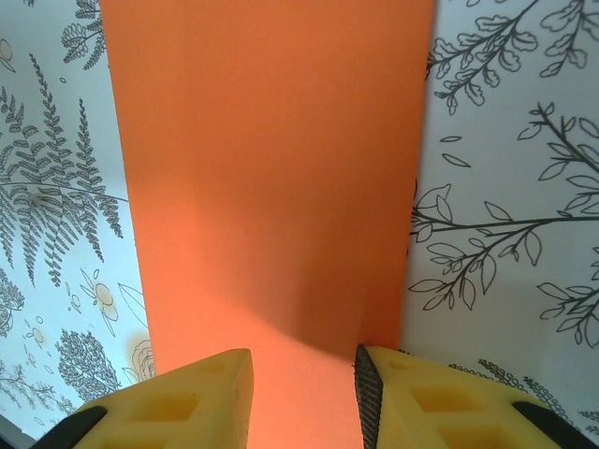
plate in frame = no
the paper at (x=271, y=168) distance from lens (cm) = 10
